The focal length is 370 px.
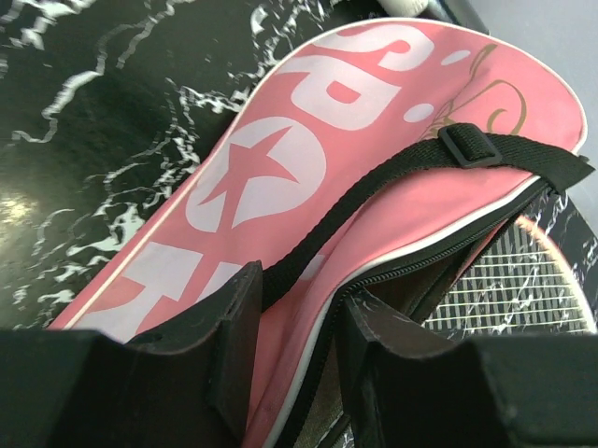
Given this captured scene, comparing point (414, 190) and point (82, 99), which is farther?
point (82, 99)

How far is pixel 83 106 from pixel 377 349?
0.285 meters

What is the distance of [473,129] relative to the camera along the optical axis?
0.495 feet

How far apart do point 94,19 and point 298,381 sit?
29.5cm

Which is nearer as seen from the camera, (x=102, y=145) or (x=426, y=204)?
(x=426, y=204)

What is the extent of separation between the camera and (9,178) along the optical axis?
0.247m

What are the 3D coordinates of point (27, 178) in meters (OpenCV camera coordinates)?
(-0.191, -0.034, 0.252)

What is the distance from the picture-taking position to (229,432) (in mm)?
88

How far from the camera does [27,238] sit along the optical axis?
0.253 meters

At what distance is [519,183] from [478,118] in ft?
0.144

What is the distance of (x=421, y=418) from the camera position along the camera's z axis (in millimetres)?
53

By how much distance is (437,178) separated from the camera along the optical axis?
5.57 inches

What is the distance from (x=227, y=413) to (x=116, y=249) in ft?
0.764

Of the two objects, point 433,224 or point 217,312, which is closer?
point 217,312

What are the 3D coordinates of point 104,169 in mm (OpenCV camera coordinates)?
(-148, -44, 273)

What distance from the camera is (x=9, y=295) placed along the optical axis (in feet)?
0.820

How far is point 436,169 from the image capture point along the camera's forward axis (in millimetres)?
144
